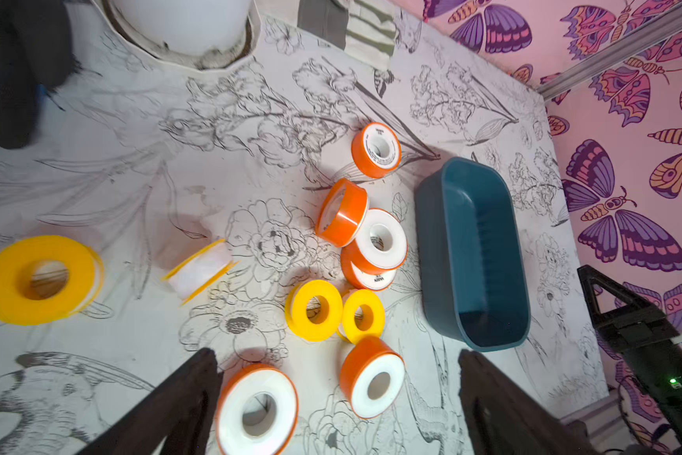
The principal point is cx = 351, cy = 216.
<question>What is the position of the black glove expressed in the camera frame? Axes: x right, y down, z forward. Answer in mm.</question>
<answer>-243, -134, 213</answer>
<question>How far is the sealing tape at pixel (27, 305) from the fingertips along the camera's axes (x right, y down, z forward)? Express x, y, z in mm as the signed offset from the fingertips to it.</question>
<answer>-216, 8, 86</answer>
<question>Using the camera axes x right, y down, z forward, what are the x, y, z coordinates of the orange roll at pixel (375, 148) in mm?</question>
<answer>49, -90, 380</answer>
